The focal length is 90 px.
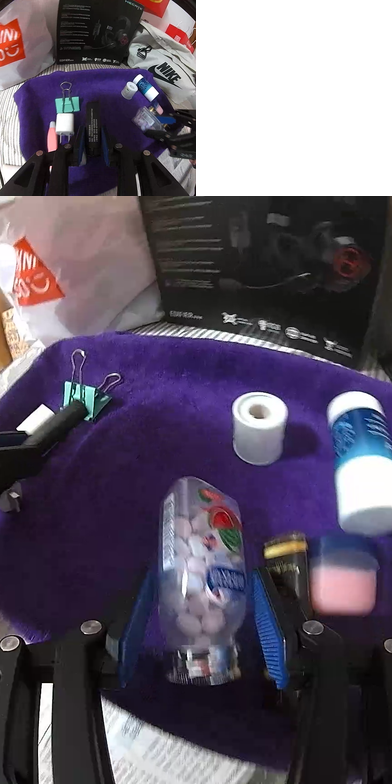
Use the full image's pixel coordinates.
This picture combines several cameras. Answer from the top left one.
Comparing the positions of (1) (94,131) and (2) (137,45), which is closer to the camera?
(1) (94,131)

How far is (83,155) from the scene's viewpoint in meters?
0.102

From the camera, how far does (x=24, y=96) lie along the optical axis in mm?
125

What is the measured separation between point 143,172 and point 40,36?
0.249 meters

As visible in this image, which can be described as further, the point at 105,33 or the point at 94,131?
the point at 105,33

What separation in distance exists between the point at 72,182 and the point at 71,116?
4.14 inches

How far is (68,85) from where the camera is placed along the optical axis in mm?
185

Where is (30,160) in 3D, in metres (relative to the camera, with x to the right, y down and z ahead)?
(-0.055, 0.050, 0.047)

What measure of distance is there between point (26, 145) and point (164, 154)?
0.905 ft

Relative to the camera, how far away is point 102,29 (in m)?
0.187

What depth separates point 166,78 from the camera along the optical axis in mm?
246

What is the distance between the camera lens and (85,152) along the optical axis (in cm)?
10.0

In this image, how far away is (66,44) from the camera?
0.652 ft

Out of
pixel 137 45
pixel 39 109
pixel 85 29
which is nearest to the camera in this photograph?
pixel 39 109

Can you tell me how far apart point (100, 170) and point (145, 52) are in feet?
1.100

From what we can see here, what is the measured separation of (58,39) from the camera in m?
0.180

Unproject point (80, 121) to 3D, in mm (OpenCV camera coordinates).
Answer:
(-30, 41, 155)
